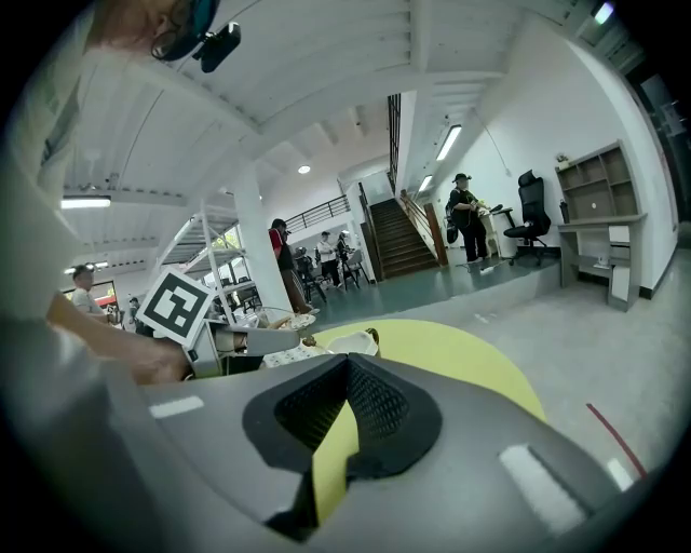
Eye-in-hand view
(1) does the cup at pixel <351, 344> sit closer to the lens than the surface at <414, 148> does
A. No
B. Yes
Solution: B. Yes
